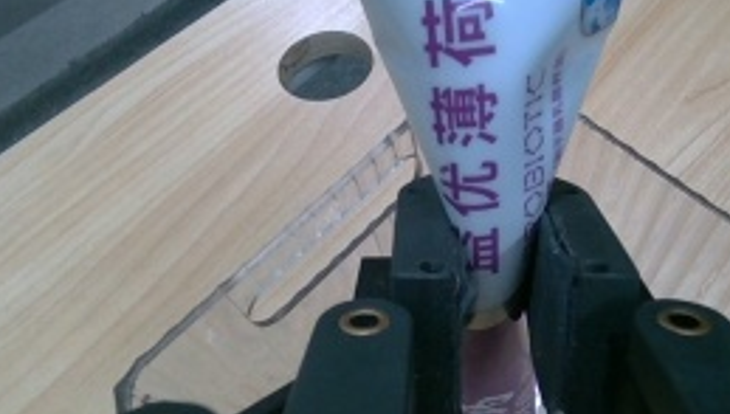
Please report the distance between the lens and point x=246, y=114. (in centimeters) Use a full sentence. The z-distance from the camera to point x=246, y=114 is 30.7 centimeters.
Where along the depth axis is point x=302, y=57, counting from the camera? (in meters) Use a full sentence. Point x=302, y=57 appears at a camera distance of 0.328 meters.
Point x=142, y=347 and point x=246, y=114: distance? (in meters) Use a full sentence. Point x=142, y=347 and point x=246, y=114 sit about 0.120 meters from each other.
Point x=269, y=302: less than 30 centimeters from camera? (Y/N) Y
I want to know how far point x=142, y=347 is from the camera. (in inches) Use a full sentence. The distance from the camera to point x=142, y=347 is 9.8 inches.
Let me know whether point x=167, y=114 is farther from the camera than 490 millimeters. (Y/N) N
